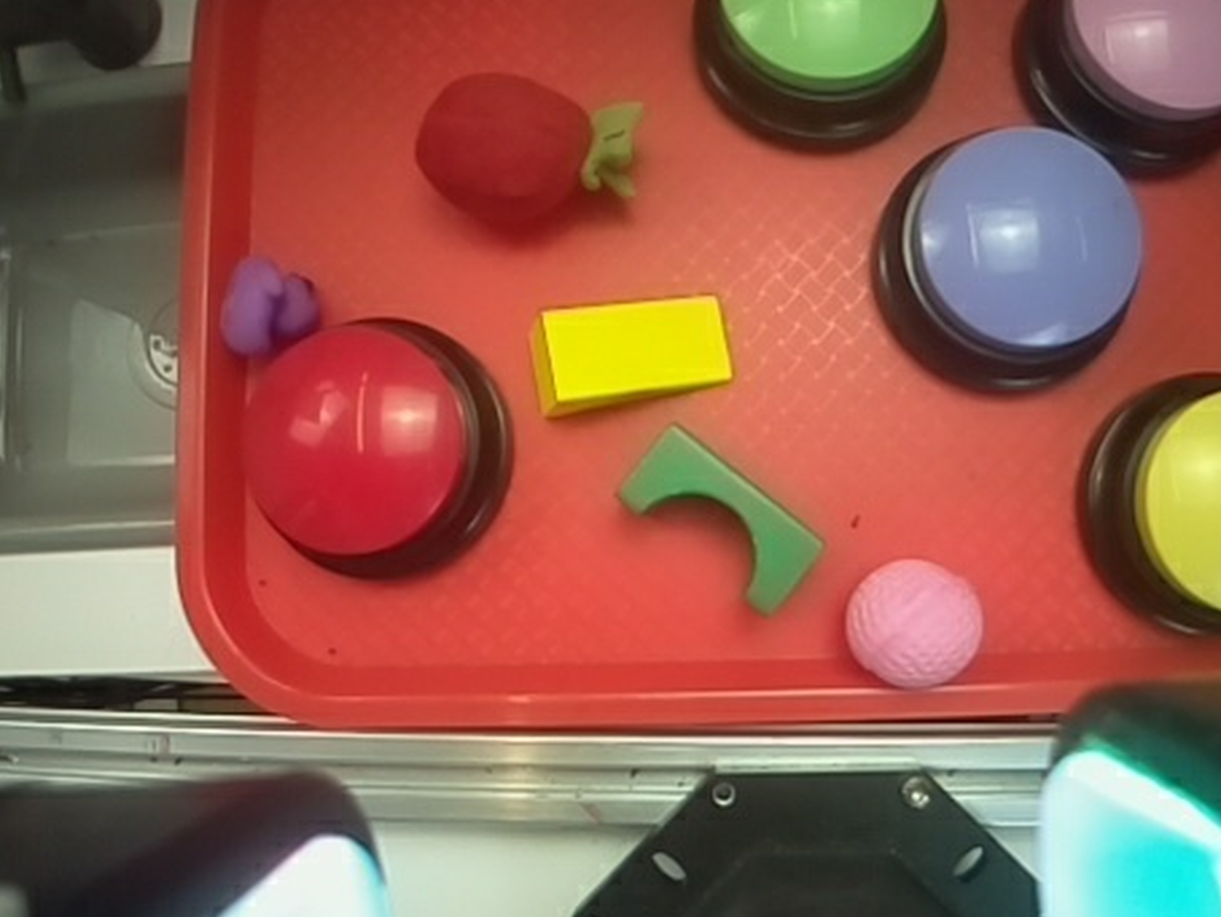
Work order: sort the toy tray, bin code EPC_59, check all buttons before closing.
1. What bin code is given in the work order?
The bin code is EPC_59.
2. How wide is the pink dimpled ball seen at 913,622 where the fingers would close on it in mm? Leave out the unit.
43
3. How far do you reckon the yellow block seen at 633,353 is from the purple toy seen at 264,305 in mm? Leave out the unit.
121
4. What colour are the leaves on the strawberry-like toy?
The leaves are a yellowish green.
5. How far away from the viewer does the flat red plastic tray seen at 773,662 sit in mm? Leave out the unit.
292
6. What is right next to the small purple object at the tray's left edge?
A large domed red button is right next to it.
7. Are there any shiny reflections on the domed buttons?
Yes, bright reflections of light show on the domed tops.
